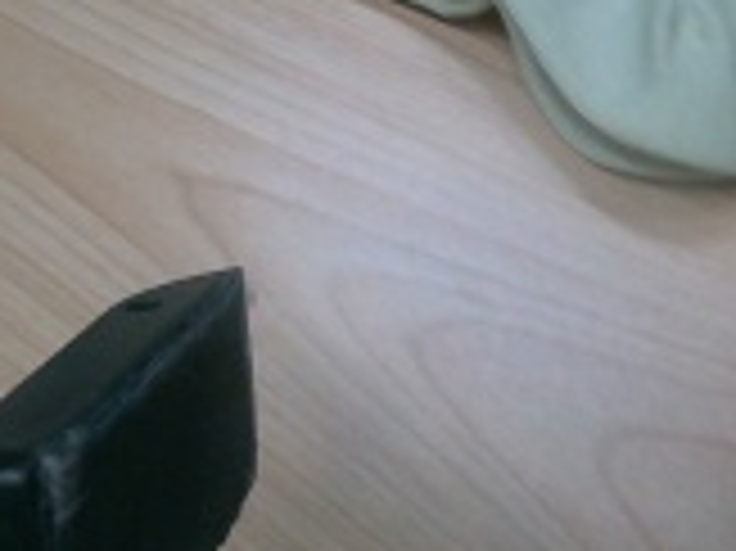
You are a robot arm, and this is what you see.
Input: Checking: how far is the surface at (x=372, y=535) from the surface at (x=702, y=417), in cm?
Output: around 4.4 cm
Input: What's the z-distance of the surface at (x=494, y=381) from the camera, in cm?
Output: around 12.9 cm
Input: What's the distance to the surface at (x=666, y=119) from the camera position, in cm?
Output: around 13.9 cm
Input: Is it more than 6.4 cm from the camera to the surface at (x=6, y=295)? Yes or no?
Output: yes
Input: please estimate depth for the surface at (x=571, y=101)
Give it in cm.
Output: around 14.0 cm
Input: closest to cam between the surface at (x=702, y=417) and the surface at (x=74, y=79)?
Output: the surface at (x=702, y=417)
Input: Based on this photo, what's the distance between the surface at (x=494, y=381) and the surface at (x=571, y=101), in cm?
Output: around 4.3 cm
